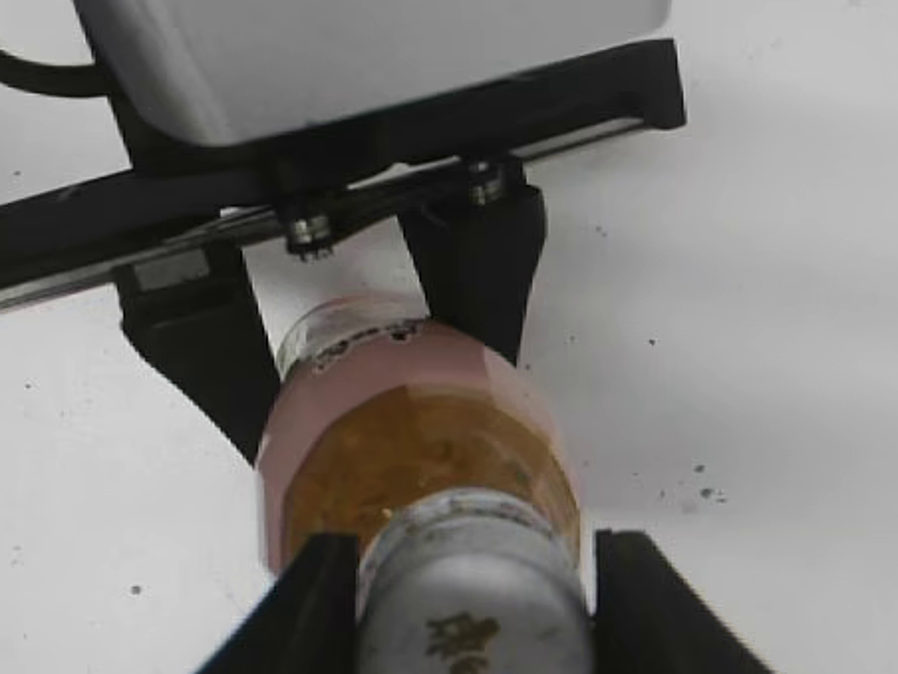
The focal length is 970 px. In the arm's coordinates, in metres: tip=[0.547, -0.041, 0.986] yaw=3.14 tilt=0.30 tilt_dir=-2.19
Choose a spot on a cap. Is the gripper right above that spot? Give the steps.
Cap: at (473, 661)
Spot straight below the gripper: (480, 608)
Error right in the picture ~ -0.002 m
Error up in the picture ~ -0.002 m
Picture right, in the arm's axes = (cos(yaw), sin(yaw)) = (cos(3.14), sin(3.14)) = (-1.000, 0.002)
Picture up, in the arm's axes = (-sin(yaw), cos(yaw)) = (-0.002, -1.000)
Move = error right * picture right + error up * picture up = -0.002 * (-1.000, 0.002) + (-0.002) * (-0.002, -1.000) = (0.002, 0.002) m
Goal = tip + move = (0.547, -0.041) + (0.002, 0.002) = (0.549, -0.039) m
Distance to move = sqrt(0.002**2 + 0.002**2) = 0.003 m
Lined up (within 0.02 m)? 0.003 < 0.02, so yes
